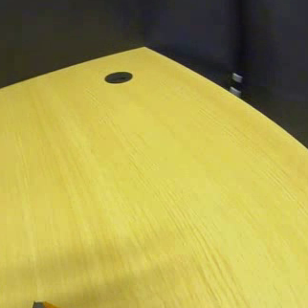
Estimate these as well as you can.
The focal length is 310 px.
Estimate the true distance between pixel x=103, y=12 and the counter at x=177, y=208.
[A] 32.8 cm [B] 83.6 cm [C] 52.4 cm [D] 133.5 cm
C
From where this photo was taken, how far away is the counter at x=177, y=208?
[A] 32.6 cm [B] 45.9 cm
A
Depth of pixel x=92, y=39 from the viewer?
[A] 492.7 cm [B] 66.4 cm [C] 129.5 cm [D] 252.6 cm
B
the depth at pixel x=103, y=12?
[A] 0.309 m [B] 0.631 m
B
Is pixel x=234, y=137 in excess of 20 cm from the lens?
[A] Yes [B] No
A
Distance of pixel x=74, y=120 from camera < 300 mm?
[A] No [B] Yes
A
